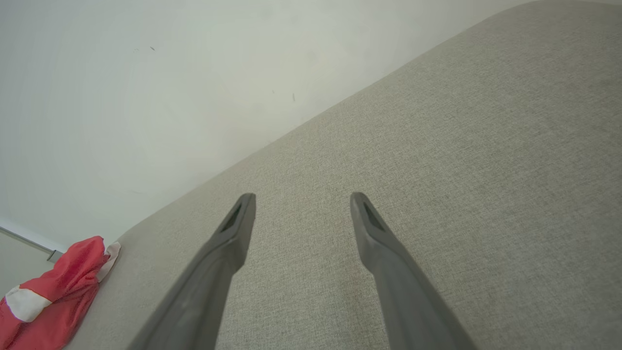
The garment at x=53, y=296 — depth?
[A] 2.12 m
[B] 0.64 m
[C] 0.35 m
[D] 1.16 m
[C] 0.35 m
If I'm looking through this camera, how far away is the spot at pixel x=352, y=322?
[A] 0.09 m
[B] 0.17 m
[B] 0.17 m
How far into the scene is the spot at pixel x=181, y=112, counting from the camera?
[A] 0.33 m
[B] 0.93 m
[C] 0.55 m
[D] 1.57 m
[C] 0.55 m
